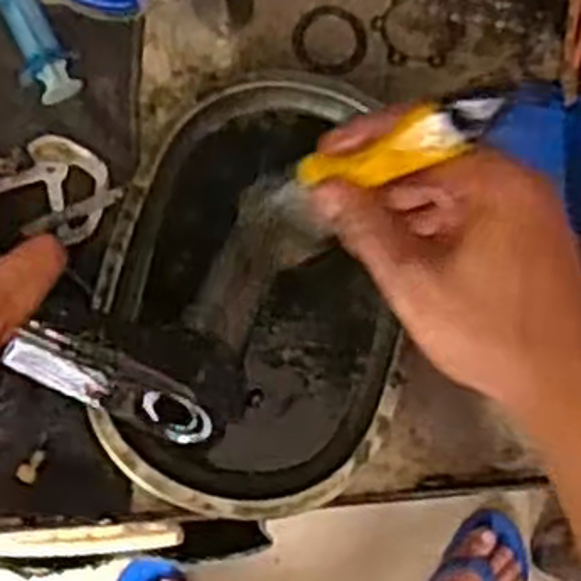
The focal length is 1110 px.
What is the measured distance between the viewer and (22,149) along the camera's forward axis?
0.57 meters

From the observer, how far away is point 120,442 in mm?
528

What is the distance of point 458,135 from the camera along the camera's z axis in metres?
0.42

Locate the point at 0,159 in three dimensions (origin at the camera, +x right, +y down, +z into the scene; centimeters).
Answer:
(-15.3, -6.9, 57.4)

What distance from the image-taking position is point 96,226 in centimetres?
57.2

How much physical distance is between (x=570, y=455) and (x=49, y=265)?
21.5cm

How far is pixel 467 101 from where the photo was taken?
41.3 cm

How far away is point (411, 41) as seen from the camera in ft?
2.01

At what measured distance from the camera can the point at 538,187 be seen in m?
0.44

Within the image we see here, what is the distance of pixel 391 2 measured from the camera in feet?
2.01

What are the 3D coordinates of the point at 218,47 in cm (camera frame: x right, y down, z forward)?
(-4.0, -13.5, 60.6)

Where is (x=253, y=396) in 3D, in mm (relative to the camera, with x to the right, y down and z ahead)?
(-19, 53, 571)

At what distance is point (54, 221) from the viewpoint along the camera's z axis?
0.57 m

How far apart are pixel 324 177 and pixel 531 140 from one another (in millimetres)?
180
